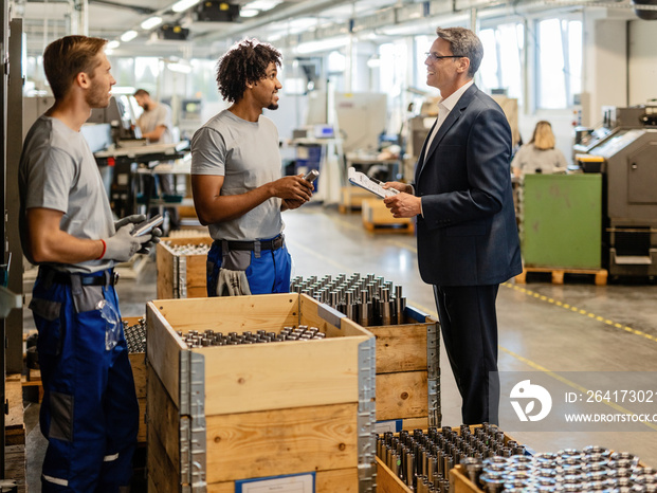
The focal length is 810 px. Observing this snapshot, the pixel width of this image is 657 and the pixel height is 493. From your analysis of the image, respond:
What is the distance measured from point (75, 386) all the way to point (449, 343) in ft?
5.14

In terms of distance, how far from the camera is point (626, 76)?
562 inches

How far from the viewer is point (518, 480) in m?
2.19

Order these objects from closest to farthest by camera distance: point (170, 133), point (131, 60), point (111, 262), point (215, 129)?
point (111, 262), point (215, 129), point (170, 133), point (131, 60)

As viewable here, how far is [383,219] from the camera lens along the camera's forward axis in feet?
40.0

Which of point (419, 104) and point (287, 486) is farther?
point (419, 104)

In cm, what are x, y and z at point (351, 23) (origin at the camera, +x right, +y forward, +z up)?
(46, 1597, 438)

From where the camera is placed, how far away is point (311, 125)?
16.3 meters

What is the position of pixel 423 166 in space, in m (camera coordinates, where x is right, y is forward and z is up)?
(0.39, 3.37, 0.33)

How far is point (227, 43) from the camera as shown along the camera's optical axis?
25427 mm

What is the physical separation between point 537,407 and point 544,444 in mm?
608

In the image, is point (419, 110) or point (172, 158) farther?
point (419, 110)

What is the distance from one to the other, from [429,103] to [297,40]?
11057mm

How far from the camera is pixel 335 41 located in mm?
20440

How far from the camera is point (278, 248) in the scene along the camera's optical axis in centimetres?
342

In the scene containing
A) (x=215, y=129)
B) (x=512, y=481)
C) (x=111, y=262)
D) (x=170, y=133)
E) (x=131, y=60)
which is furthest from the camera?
(x=131, y=60)

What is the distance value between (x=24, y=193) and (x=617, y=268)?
6.75 m

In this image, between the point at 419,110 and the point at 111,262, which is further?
the point at 419,110

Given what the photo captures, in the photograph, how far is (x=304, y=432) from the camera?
2326 mm

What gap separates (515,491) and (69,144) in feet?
5.32

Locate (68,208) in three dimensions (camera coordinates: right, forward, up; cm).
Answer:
(-81, 251, 12)

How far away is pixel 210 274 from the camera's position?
3.45 meters

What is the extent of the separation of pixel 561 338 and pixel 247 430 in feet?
14.0
